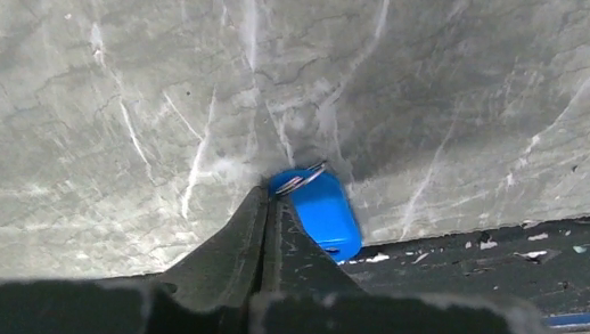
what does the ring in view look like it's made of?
It looks like it's made of shiny metal.

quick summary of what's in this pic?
A dark gripper is at a small blue tag-like item with a metal ring, over a grey, streaky, marble-like surface with a worn black strip along its lower edge.

I need to know which is nearer the camera, the point at (116,184) or the point at (336,53).
the point at (336,53)

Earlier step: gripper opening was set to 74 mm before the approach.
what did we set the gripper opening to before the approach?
It was set to 74 mm.

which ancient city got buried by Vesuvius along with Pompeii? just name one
Herculaneum was also buried by the eruption of Vesuvius in 79 AD.

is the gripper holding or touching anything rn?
The dark gripper tips are right at a blue tag-like item with a ring and seem to be touching or gripping it.

Would you say the blue oval key at (326,216) sits under 7 cm away from the camera? True or false?
false

At what distance from the camera does the point at (183,247) appear? Use cm.
around 17.8 cm

Based on this photo, what's the distance between the blue oval key at (326,216) and the point at (437,18)? Use cm.
around 6.9 cm

